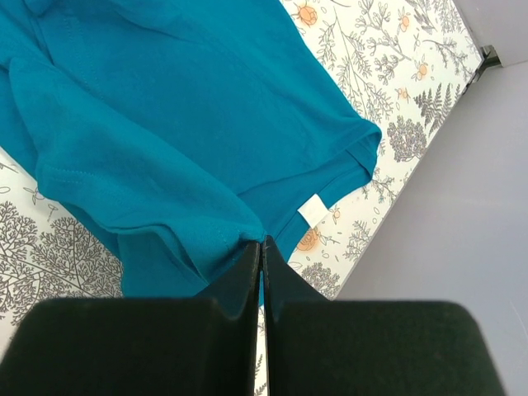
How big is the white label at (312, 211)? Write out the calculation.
Real span ≈ 2.5 cm
Endpoints: (304, 219), (323, 203)
Span in the image = √((323 − 304)² + (219 − 203)²) = 25 px
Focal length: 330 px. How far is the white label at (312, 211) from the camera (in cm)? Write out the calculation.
Depth = focal length × real span / span in the image = 330 × 2.5 / 25 = 33.0 cm
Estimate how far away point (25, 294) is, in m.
0.21
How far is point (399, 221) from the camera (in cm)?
38.2
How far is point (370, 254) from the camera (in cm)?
37.3
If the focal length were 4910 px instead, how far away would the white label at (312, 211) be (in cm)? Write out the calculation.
Depth = focal length × real span / span in the image = 4910 × 2.5 / 25 = 491.0 cm
